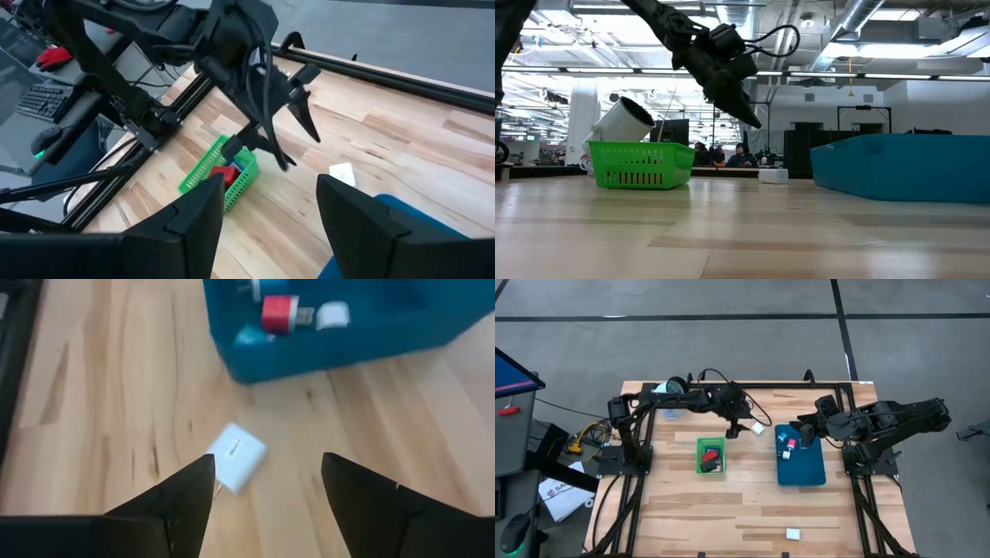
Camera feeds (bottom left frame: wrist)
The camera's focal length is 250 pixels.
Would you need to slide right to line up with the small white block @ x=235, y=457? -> no
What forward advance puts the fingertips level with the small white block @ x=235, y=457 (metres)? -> 0.087m
